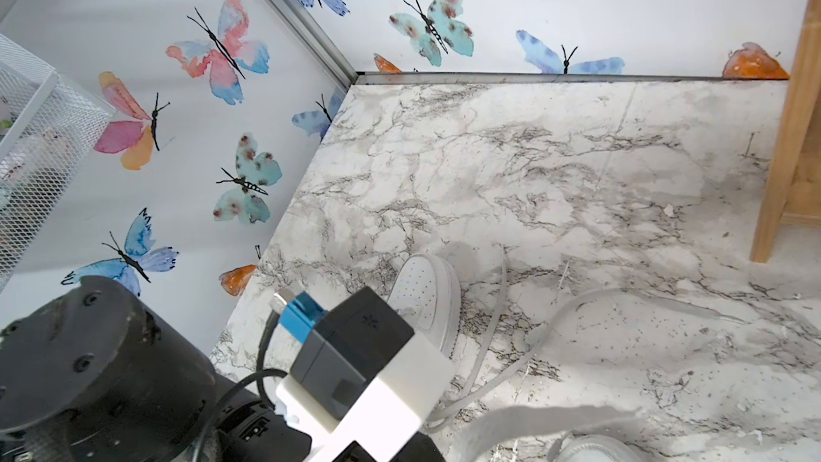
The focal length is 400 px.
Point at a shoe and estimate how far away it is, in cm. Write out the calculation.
Position in the image: (426, 289)
Opposite edges: (401, 269), (458, 319)
Size in pixels = √((458 − 401)² + (319 − 269)²) = 76 px
True size ≈ 8.2 cm
Distance = focal length × true size ÷ size in pixels = 400 × 8.2 ÷ 76 = 43.2 cm
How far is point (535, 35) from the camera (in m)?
0.51
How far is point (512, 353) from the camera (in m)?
0.42
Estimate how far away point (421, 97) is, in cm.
63.9
